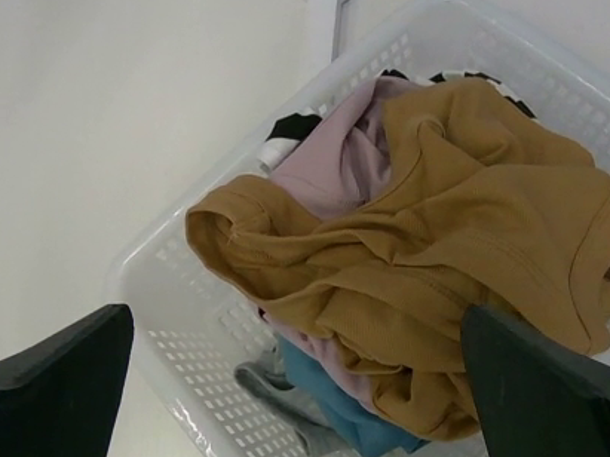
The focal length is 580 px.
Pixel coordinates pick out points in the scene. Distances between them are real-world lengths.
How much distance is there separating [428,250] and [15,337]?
0.377 m

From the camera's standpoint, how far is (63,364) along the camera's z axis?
4.22 inches

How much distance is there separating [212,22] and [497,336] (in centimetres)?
53.2

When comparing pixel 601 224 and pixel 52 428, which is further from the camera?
pixel 601 224

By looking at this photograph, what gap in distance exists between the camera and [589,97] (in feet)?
1.293

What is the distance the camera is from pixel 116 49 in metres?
0.591

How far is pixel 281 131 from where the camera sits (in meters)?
0.396

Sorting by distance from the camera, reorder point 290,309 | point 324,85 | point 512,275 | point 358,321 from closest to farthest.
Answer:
point 512,275 → point 358,321 → point 290,309 → point 324,85

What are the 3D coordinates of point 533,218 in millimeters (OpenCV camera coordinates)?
(113, -5, 288)

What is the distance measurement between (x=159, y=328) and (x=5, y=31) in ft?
1.395

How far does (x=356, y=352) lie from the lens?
332 mm

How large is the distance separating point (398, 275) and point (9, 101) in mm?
477

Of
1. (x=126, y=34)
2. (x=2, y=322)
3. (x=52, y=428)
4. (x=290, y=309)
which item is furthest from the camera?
(x=126, y=34)

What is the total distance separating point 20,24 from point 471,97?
51.1 cm

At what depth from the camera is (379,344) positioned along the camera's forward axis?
302 millimetres

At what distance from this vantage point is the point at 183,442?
0.446 m

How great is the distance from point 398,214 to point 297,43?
0.298 m

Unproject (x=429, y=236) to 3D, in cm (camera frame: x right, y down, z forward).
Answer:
(6.8, 0.5, 31.8)

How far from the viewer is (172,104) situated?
55.8 cm

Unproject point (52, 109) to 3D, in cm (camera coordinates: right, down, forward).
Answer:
(-25.1, -11.9, 57.6)

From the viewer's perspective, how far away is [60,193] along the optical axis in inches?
21.27

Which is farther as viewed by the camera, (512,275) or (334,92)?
(334,92)
